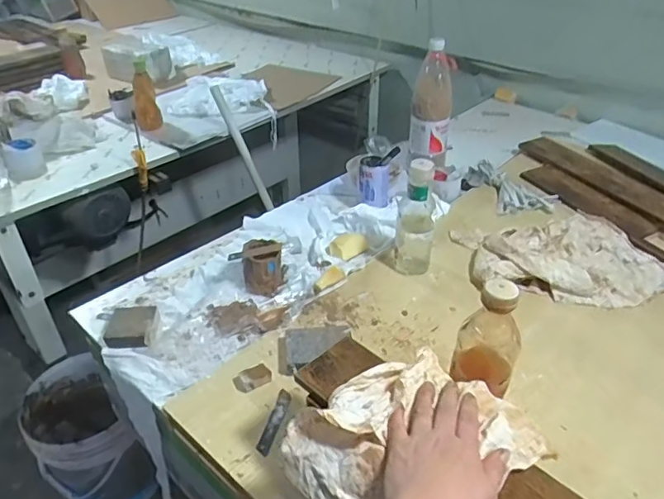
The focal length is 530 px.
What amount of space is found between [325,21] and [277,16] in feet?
0.846

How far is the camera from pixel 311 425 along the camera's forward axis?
51.8 centimetres

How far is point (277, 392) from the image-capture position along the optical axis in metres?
0.717

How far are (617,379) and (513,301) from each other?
297 mm

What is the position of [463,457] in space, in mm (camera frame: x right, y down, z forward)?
(116, 182, 465)

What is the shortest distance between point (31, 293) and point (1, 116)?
460 millimetres

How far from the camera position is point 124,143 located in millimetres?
1379

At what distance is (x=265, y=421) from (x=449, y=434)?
0.912 ft

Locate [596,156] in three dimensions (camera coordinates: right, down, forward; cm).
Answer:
(62.7, -22.0, 125.4)

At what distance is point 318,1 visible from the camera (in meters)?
2.002

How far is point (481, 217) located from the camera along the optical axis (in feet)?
3.448

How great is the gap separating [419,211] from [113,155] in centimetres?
83.0

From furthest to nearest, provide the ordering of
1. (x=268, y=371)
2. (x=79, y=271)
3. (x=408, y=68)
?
(x=408, y=68), (x=79, y=271), (x=268, y=371)

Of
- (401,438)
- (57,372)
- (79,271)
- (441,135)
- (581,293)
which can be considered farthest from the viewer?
(79,271)

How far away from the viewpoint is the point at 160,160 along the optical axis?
129.7 cm

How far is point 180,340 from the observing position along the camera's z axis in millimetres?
813

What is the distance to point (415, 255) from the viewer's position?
91.0 cm

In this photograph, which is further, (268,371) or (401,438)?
(268,371)

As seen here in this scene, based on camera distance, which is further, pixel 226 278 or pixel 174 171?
pixel 174 171

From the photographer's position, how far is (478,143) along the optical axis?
142.1 centimetres

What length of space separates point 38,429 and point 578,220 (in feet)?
4.513

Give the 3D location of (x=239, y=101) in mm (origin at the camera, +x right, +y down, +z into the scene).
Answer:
(-266, -428, 1527)
